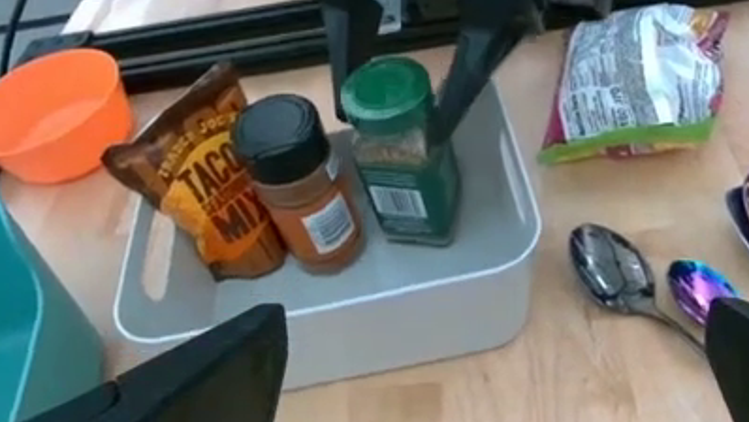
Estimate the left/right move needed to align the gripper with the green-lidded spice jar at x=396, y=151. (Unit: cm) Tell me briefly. Maybe 3.0 centimetres left.
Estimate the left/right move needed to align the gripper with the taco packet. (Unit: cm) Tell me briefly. Maybe 12.6 centimetres left.
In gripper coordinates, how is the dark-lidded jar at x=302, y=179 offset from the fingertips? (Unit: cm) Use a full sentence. The gripper should go 7.6 centimetres left, 3.0 centimetres down and 18.8 centimetres forward.
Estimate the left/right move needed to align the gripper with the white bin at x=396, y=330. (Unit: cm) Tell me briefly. Maybe 2.9 centimetres left.
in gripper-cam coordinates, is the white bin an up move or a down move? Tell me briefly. Down, in the image.
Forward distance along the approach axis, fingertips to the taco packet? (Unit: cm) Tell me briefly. 19.9 centimetres along the approach axis.
